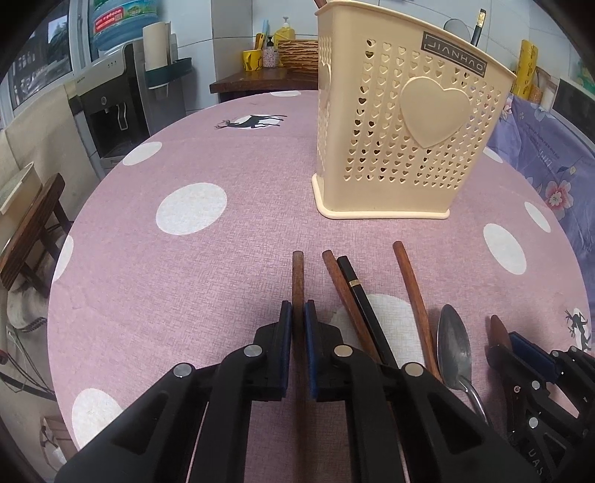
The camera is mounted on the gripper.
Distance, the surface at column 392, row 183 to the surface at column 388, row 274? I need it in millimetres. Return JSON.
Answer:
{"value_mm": 67}
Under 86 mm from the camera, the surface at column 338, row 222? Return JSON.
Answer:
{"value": false}
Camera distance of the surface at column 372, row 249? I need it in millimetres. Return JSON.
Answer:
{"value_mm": 162}
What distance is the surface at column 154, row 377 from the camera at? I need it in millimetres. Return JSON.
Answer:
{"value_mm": 99}
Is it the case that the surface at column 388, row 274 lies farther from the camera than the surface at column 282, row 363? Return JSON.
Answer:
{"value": true}
